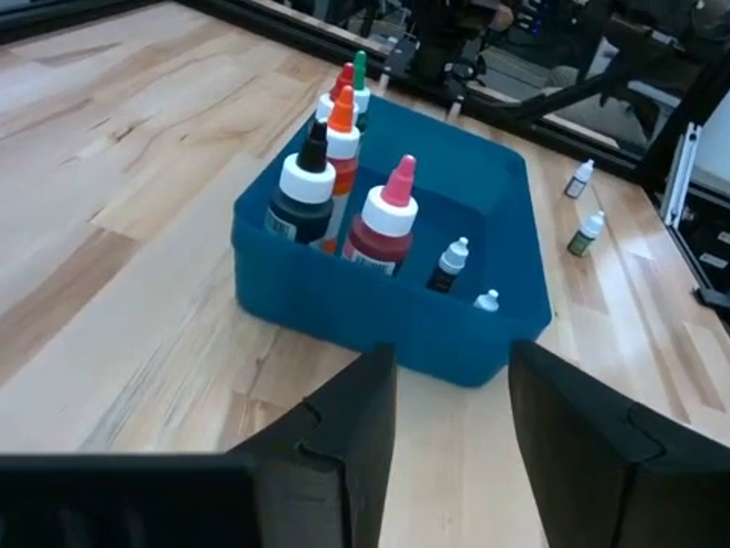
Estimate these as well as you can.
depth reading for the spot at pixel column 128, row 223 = 33.9 centimeters
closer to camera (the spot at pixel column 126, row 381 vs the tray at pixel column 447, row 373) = the spot at pixel column 126, row 381
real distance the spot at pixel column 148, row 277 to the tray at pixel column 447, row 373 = 19.0 centimeters
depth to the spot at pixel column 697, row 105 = 63.8 centimeters
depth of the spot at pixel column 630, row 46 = 49.1 centimeters
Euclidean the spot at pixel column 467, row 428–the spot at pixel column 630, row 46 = 44.5 centimeters
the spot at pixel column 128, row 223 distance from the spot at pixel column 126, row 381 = 12.8 centimeters
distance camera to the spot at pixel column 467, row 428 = 28.6 centimeters
